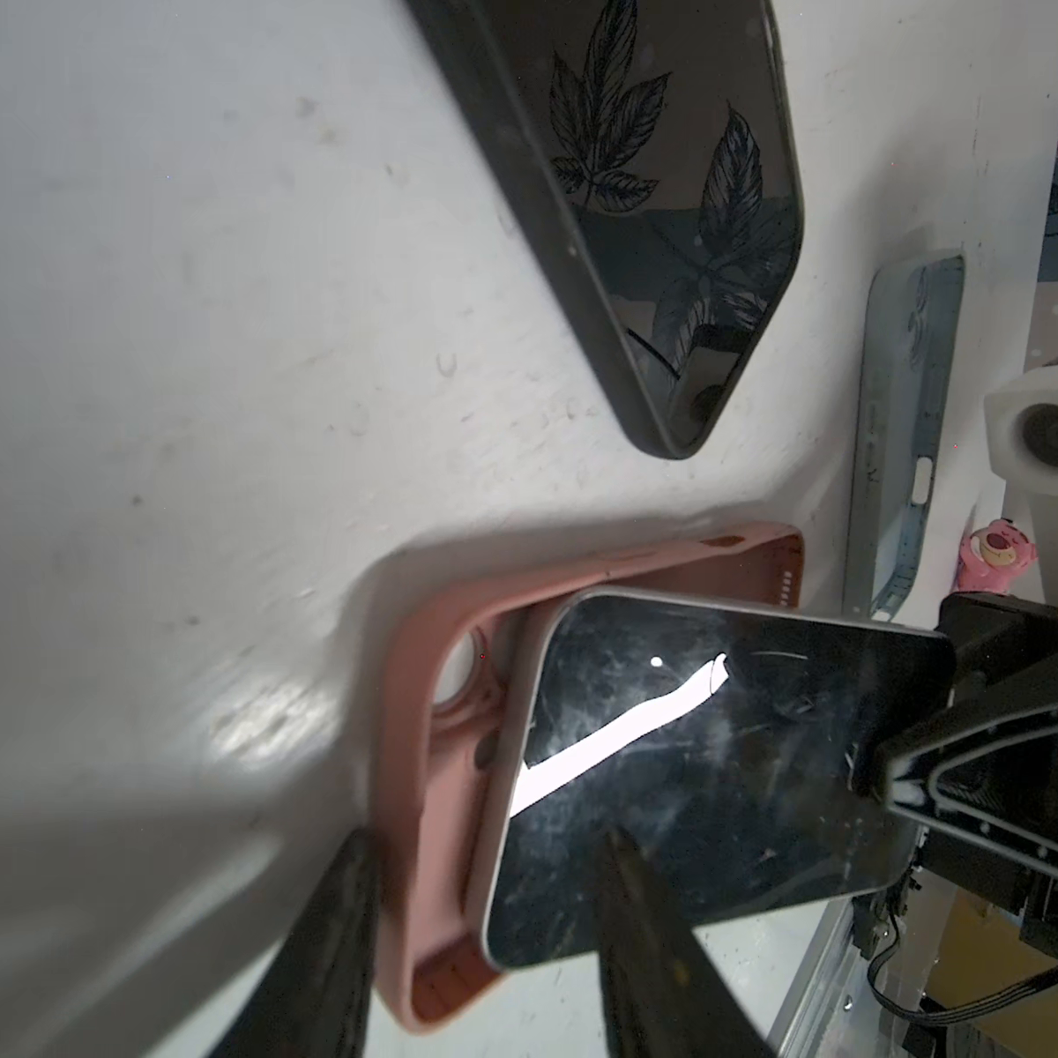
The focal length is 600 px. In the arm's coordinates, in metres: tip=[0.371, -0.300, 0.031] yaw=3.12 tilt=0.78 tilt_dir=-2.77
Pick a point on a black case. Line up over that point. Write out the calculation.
Black case: pixel (652, 182)
Where the gripper would land: (440, 824)
Error right in the image ≈ 0.041 m
Error up in the image ≈ 0.101 m
Image right, in the arm's axes = (cos(yaw), sin(yaw)) = (cos(3.12), sin(3.12)) = (-1.000, 0.022)
Image up, in the arm's axes = (-sin(yaw), cos(yaw)) = (-0.022, -1.000)
Move = error right * image right + error up * image up = 0.041 * (-1.000, 0.022) + 0.101 * (-0.022, -1.000) = (-0.043, -0.100) m
Target = tip + move = (0.371, -0.300) + (-0.043, -0.100) = (0.328, -0.400) m
Length of the move = sqrt((-0.043)^2 + (-0.100)^2) = 0.109 m
Lined up before the move (within 0.02 m)? 0.109 >= 0.02, so no
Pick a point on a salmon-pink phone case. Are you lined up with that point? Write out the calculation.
Salmon-pink phone case: pixel (434, 778)
Where the gripper would land: (440, 824)
Error right in the image ≈ -0.001 m
Error up in the image ≈ 0.009 m
Image right, in the arm's axes = (cos(yaw), sin(yaw)) = (cos(3.12), sin(3.12)) = (-1.000, 0.022)
Image up, in the arm's axes = (-sin(yaw), cos(yaw)) = (-0.022, -1.000)
Move = error right * image right + error up * image up = -0.001 * (-1.000, 0.022) + 0.009 * (-0.022, -1.000) = (0.001, -0.009) m
Target = tip + move = (0.371, -0.300) + (0.001, -0.009) = (0.372, -0.309) m
Length of the move = sqrt(0.001^2 + (-0.009)^2) = 0.009 m
Lined up (within 0.02 m)? 0.009 < 0.02, so yes
